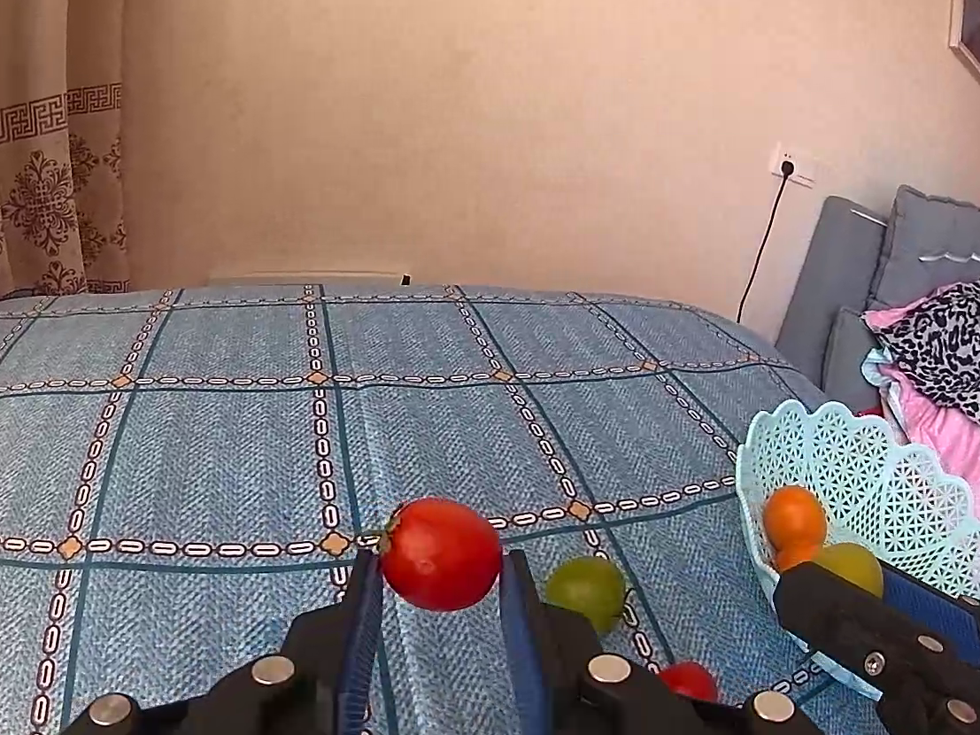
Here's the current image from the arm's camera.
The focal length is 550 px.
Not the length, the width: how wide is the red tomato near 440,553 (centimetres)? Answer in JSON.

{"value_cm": 2.7}

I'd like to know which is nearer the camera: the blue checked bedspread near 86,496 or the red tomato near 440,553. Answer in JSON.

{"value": "red tomato"}

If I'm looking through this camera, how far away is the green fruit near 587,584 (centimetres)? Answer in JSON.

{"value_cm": 21.1}

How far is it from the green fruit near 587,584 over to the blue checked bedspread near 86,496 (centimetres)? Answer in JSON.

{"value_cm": 23.8}

